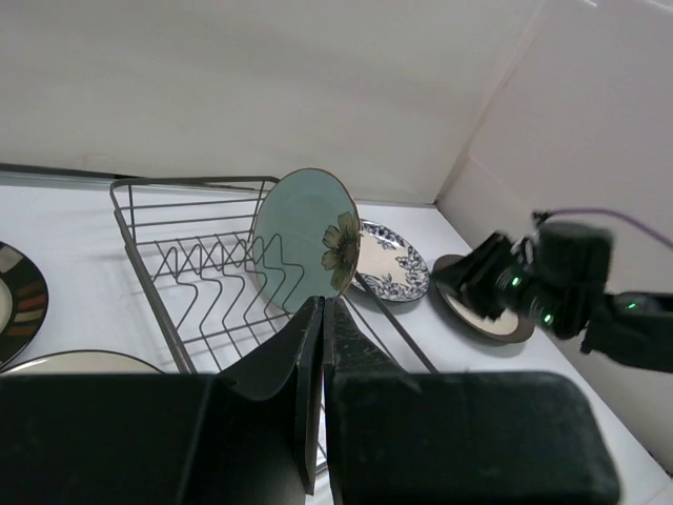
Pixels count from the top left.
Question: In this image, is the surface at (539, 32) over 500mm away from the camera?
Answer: yes

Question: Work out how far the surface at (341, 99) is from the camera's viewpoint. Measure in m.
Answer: 0.765m

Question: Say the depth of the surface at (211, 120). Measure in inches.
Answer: 26.8in

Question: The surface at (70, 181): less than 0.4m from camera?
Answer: no

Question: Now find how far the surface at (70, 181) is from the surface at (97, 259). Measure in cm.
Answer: 17.3cm

